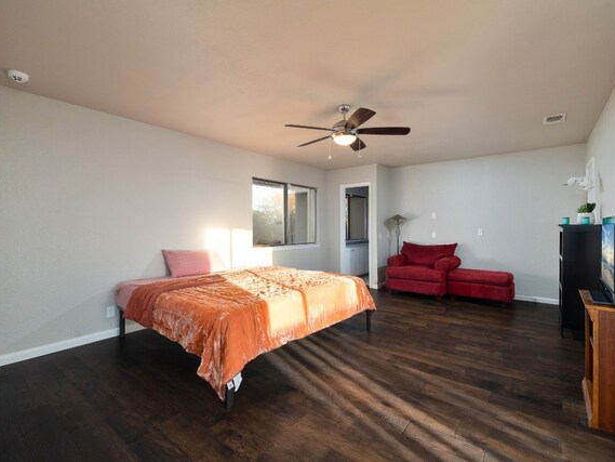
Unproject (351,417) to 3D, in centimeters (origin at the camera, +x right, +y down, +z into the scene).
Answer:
(29, 122, 200)

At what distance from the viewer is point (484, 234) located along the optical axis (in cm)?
534

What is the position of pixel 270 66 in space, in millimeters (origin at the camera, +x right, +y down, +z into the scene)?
(-289, -1313, 2456)

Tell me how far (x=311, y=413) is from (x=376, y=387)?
1.93ft

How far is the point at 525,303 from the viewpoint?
474 cm

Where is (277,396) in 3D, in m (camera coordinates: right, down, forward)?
(-0.22, 1.23, 2.28)

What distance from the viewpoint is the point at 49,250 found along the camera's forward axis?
3.12m

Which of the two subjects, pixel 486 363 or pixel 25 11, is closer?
pixel 25 11

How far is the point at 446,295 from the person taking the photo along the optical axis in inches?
205

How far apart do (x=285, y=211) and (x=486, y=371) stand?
411 cm

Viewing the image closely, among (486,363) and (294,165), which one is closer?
(486,363)

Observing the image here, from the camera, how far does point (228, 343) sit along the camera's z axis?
2.15m

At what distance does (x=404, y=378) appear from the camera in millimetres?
2485

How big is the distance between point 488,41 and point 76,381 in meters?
4.05

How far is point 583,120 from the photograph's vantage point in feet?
11.6

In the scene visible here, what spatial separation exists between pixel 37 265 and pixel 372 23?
363cm

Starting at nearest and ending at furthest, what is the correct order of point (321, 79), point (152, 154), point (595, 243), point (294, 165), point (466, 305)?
1. point (321, 79)
2. point (595, 243)
3. point (152, 154)
4. point (466, 305)
5. point (294, 165)

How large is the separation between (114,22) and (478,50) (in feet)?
8.12

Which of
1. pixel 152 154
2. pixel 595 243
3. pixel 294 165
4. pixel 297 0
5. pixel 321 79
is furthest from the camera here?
pixel 294 165

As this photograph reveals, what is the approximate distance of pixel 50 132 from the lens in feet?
10.3

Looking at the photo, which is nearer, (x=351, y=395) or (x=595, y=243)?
(x=351, y=395)

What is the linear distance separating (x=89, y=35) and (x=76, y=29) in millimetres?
70

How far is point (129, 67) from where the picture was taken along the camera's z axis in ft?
8.28
